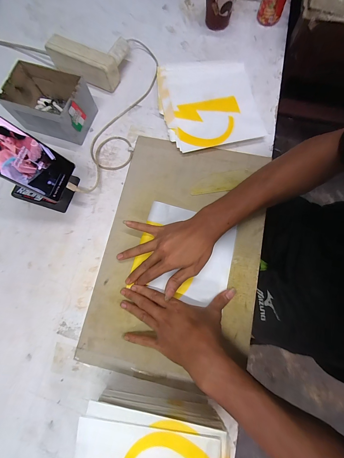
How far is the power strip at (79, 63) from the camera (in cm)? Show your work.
Opposite edges: (44, 48), (120, 75)
Physical size: about 17.8 cm
Apparent size = sqrt((120 - 44)^2 + (75 - 48)^2) = 81 px
Focal length: about 210 px
Distance from the camera = focal length * physical size / apparent size = 210 * 17.8 / 81 = 46.1 cm
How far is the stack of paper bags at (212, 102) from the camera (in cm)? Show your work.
Opposite edges: (160, 111), (252, 93)
Physical size: about 20.1 cm
Apparent size = sqrt((252 - 160)^2 + (111 - 93)^2) = 94 px
Distance from the camera = focal length * physical size / apparent size = 210 * 20.1 / 94 = 44.9 cm
